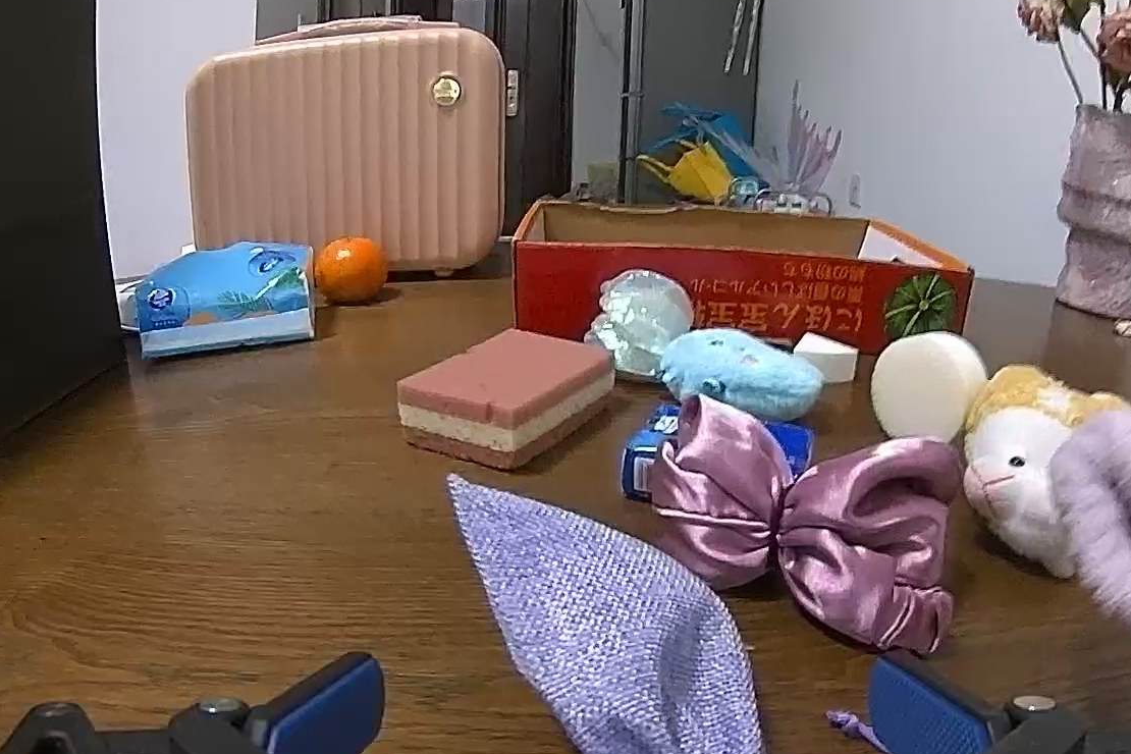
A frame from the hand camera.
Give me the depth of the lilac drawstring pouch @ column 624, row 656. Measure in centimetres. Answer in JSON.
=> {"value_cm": 16.9}
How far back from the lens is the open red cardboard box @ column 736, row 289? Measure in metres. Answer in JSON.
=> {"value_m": 0.504}
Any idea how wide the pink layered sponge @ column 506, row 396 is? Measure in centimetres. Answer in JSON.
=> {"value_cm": 11.1}
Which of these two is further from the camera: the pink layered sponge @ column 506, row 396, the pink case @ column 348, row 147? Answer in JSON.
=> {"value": "pink case"}
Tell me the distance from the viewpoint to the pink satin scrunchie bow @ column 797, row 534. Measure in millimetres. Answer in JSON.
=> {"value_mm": 251}
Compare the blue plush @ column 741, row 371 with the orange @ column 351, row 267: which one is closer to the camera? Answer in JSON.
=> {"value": "blue plush"}
